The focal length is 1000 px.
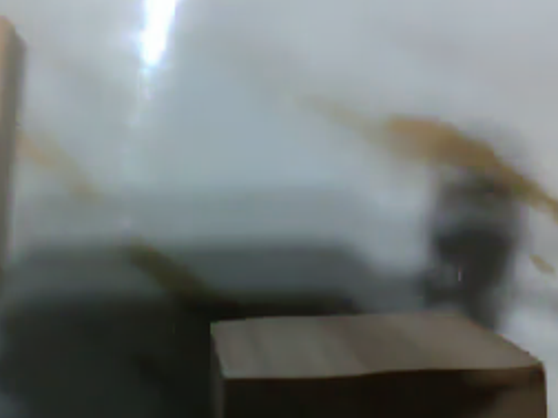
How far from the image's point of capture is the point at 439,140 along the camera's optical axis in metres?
0.269

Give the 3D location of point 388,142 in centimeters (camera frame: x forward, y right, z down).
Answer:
(26.7, 2.9, -1.7)

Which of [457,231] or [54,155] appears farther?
[457,231]

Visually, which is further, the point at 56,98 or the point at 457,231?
the point at 457,231

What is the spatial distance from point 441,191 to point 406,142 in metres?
0.016

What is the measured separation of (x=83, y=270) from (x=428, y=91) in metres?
0.101

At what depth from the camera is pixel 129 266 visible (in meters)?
0.257

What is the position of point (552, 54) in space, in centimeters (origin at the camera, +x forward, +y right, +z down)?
(27.2, 7.1, -4.0)

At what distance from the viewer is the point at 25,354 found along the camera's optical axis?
0.834ft

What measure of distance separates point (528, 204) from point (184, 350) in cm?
9.9

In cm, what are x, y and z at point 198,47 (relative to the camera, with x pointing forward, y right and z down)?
(25.6, -2.1, -4.1)

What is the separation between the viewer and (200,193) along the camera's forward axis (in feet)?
0.850

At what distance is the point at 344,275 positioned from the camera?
268 mm

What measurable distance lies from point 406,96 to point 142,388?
0.103 metres

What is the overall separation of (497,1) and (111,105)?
104 millimetres

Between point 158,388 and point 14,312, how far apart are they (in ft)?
0.140

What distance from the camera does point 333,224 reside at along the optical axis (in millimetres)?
266

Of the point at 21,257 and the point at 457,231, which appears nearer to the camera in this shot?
the point at 21,257

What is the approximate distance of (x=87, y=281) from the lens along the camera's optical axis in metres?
0.255

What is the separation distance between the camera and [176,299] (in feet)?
0.852

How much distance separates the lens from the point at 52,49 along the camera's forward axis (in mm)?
250
